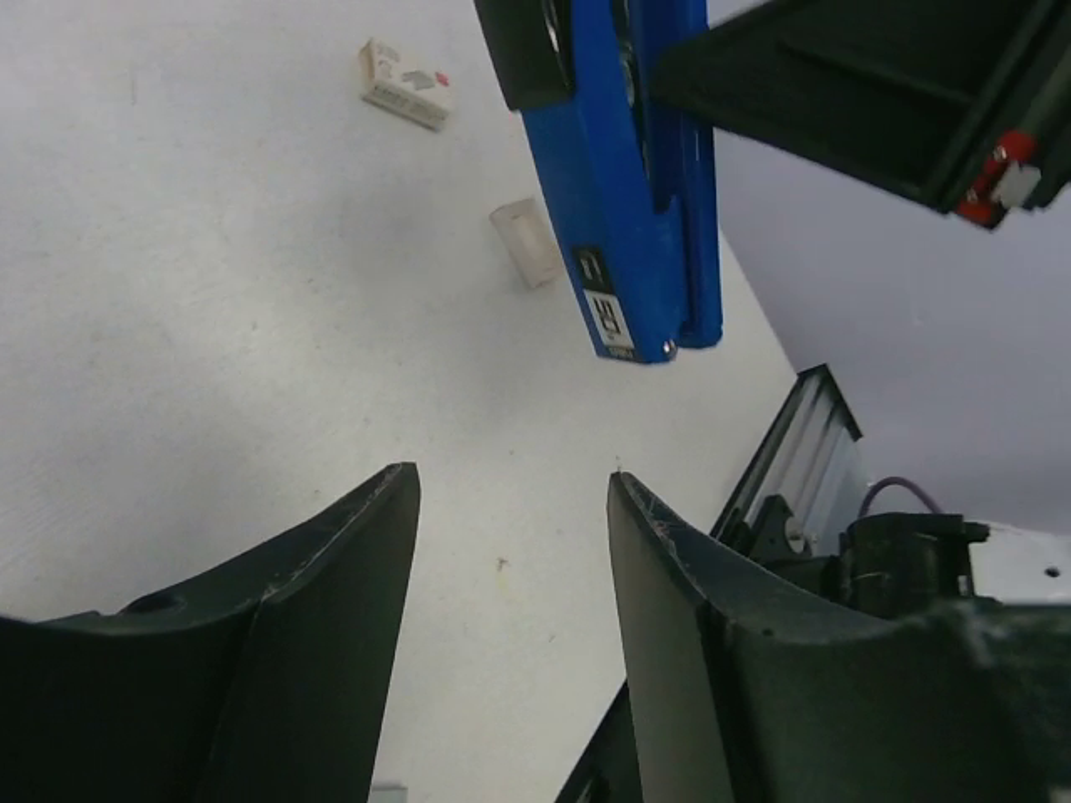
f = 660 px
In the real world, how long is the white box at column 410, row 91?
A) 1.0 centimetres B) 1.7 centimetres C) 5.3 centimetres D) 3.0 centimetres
C
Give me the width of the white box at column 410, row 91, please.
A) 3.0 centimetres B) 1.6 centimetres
A
